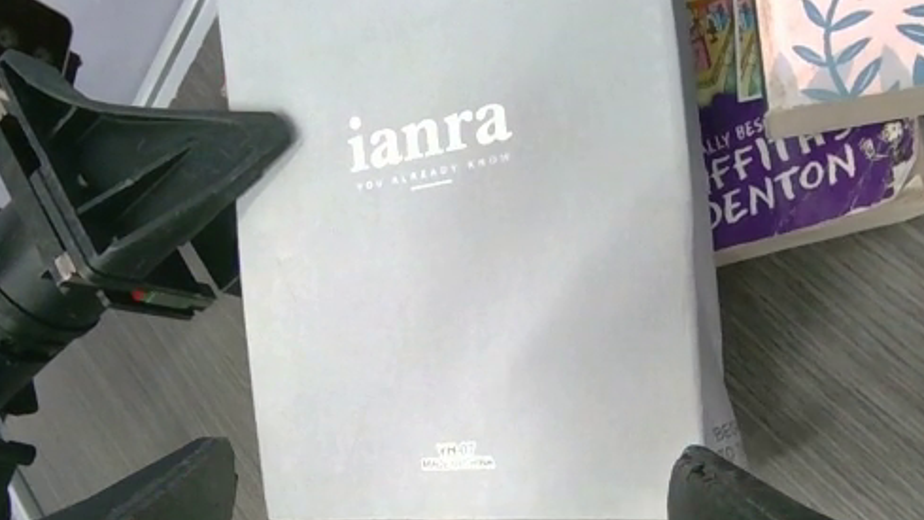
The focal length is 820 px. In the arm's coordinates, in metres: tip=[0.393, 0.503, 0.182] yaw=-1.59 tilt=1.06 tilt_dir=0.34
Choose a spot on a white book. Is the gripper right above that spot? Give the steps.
White book: at (480, 280)
Spot straight below the gripper: (636, 446)
Error right in the picture ≈ -0.046 m
Error up in the picture ≈ 0.050 m
Picture right, in the arm's axes = (cos(yaw), sin(yaw)) = (cos(-1.59), sin(-1.59)) = (-0.019, -1.000)
Picture up, in the arm's axes = (-sin(yaw), cos(yaw)) = (1.000, -0.019)
Move = error right × picture right + error up × picture up = -0.046 × (-0.019, -1.000) + 0.050 × (1.000, -0.019) = (0.051, 0.045) m
Target = tip + move = (0.393, 0.503) + (0.051, 0.045) = (0.444, 0.548) m
Length of the move = √(0.051² + 0.045²) = 0.068 m
Lined up (within 0.02 m)? 0.068 ≥ 0.02, so no
